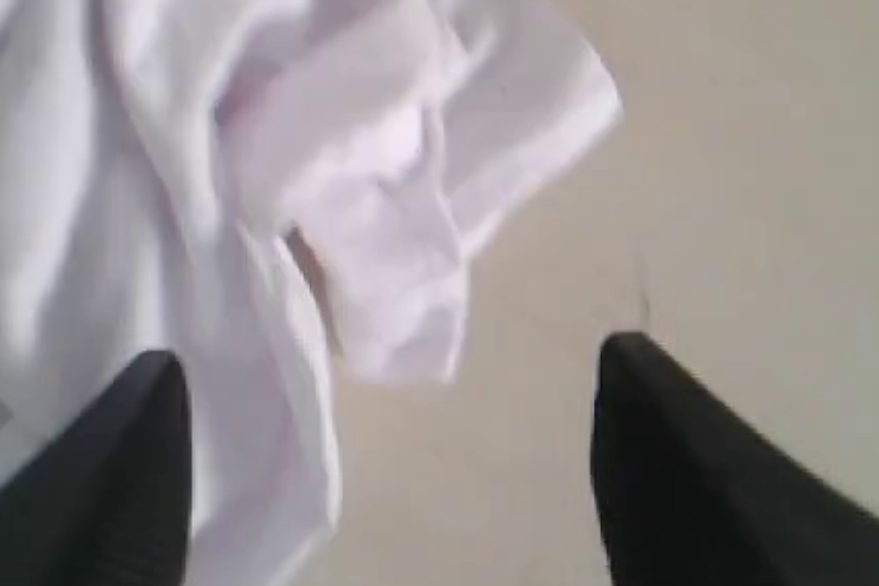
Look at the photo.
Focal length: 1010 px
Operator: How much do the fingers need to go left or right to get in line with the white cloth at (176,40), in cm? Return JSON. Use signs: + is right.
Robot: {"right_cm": -6.5}
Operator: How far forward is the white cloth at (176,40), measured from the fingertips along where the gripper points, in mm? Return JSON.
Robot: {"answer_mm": 212}
